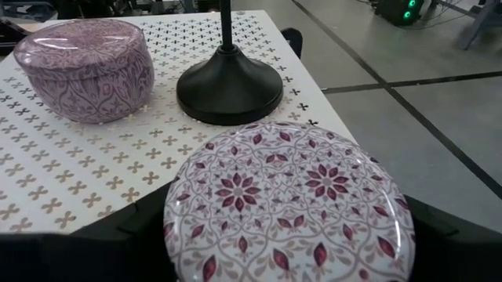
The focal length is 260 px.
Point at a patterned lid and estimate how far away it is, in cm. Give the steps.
Location: (286, 211)
Edges: (165, 201), (405, 201)
Apparent size = 405 - 165 = 240 px
Real size ≈ 6.4 cm
Distance from the camera = focal length · real size / apparent size = 260 · 6.4 / 240 = 6.9 cm
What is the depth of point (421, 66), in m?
2.207
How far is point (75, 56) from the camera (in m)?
0.116
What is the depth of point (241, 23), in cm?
25.6
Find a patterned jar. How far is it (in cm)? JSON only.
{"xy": [84, 59], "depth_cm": 11.6}
